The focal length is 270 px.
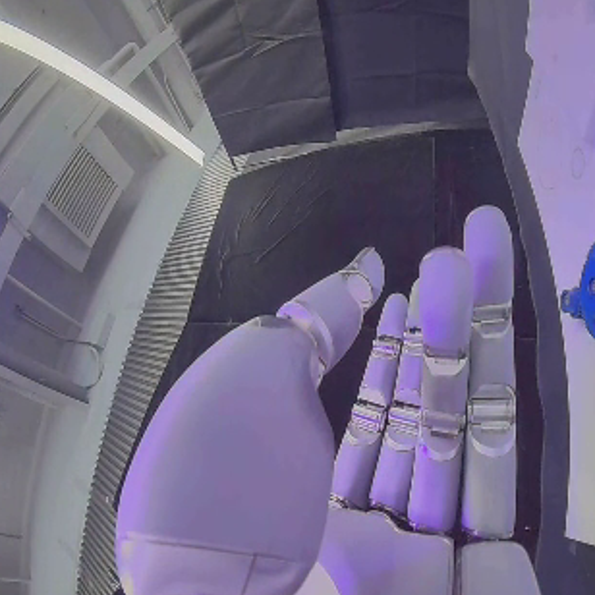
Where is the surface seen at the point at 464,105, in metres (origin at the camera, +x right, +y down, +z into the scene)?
(0.708, -0.714, 0.934)

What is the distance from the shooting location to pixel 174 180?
1.999 m

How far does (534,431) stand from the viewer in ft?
1.460

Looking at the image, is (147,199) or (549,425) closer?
(549,425)

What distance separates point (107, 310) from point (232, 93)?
142.8 cm

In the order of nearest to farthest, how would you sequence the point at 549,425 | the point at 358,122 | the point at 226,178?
the point at 549,425
the point at 358,122
the point at 226,178

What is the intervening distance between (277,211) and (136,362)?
1.068 m

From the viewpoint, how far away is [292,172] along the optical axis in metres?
1.277

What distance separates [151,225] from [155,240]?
0.178 metres

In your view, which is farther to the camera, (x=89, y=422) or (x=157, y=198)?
(x=157, y=198)

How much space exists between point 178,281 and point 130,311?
1.556ft

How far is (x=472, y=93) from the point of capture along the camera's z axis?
893 millimetres

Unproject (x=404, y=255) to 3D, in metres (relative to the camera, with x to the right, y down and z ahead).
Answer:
(0.346, -0.117, 0.820)

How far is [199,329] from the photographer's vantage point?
1.156m

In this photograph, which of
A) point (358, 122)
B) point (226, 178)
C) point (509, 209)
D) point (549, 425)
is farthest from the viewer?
point (226, 178)

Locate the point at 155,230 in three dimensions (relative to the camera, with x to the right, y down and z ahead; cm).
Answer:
(-104.9, -42.5, 181.4)

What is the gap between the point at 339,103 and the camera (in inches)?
46.03

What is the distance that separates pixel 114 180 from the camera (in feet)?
5.871

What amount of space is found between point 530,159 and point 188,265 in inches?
59.92

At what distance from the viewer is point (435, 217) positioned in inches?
32.54

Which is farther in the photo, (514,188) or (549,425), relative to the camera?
(514,188)

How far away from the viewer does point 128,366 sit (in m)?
1.414

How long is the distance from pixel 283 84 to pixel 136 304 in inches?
53.85
